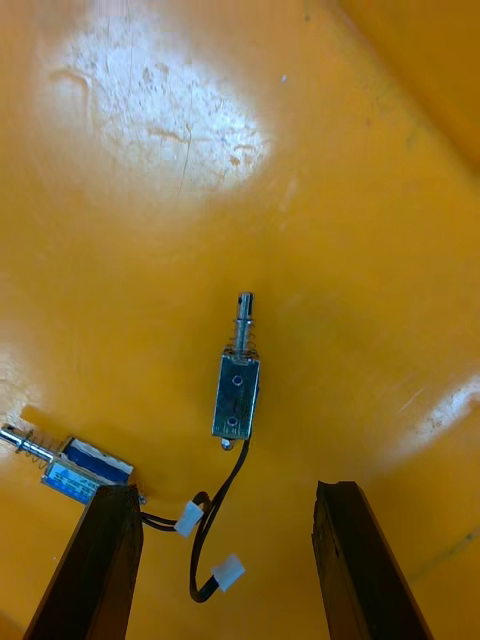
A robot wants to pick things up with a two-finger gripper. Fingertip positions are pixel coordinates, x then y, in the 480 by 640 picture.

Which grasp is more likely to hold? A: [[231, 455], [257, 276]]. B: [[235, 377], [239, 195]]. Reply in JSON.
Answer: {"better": "A", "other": "finger_hits_object"}

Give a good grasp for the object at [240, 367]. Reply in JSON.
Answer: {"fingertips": [[190, 358], [287, 368]]}

